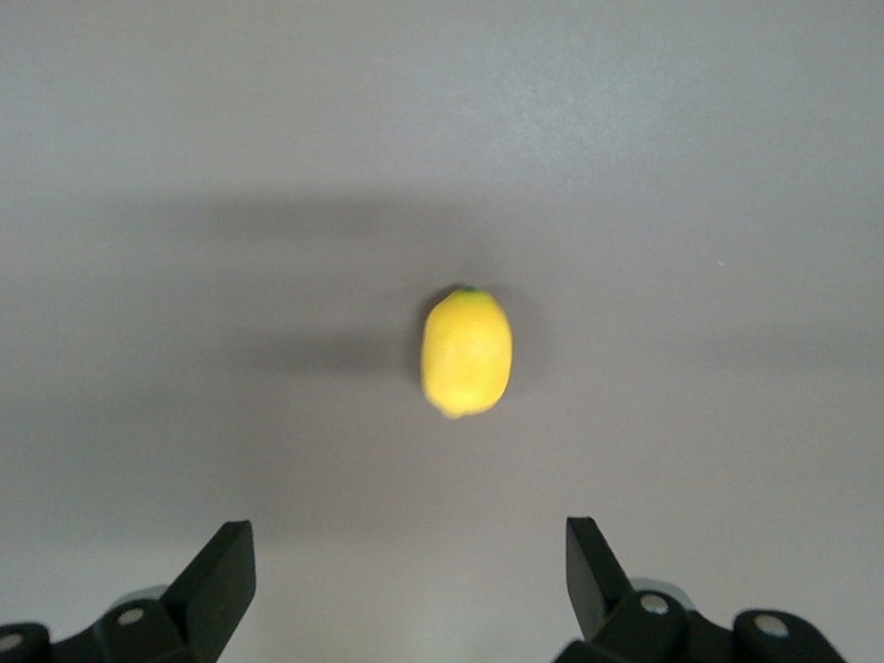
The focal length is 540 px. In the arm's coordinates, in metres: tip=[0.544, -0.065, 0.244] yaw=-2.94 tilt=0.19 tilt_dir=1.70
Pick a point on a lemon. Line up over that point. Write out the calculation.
Lemon: at (467, 337)
Spot straight below the gripper: (430, 332)
Gap right in the picture ~ 0.025 m
Gap up in the picture ~ 0.000 m
Picture right, in the arm's axes = (cos(yaw), sin(yaw)) = (cos(-2.94), sin(-2.94)) = (-0.980, -0.200)
Picture up, in the arm's axes = (-sin(yaw), cos(yaw)) = (0.200, -0.980)
Move = gap right * picture right + gap up * picture up = 0.025 * (-0.980, -0.200) + 0.000 * (0.200, -0.980) = (-0.025, -0.005) m
New position = tip + move = (0.544, -0.065) + (-0.025, -0.005) = (0.519, -0.070) m
Length of the move = sqrt((-0.025)**2 + (-0.005)**2) = 0.025 m
Lined up to begin with (within 0.02 m)? 0.025 >= 0.02, so no
